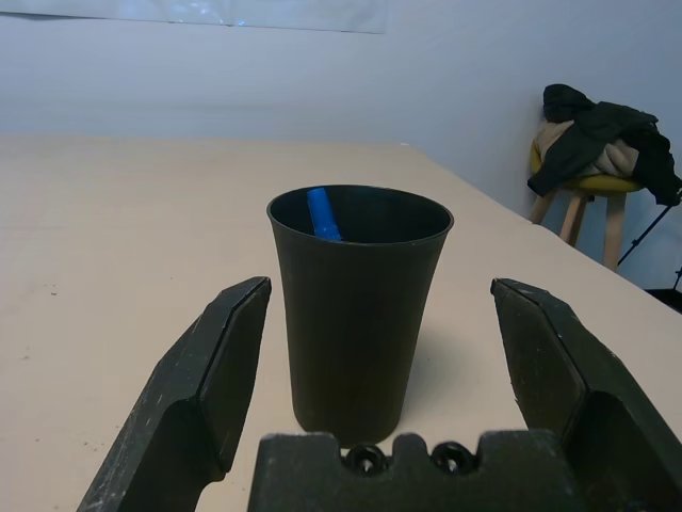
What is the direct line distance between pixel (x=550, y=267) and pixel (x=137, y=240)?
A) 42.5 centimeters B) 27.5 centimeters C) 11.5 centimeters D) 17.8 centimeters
A) 42.5 centimeters
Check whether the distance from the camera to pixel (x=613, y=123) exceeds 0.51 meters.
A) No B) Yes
B) Yes
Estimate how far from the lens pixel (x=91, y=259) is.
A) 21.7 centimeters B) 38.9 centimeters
B) 38.9 centimeters
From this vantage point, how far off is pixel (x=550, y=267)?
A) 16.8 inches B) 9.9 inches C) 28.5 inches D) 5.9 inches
A) 16.8 inches
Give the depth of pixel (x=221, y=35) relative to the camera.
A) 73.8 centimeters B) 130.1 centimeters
B) 130.1 centimeters
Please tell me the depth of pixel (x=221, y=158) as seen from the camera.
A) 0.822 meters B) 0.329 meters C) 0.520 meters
A) 0.822 meters
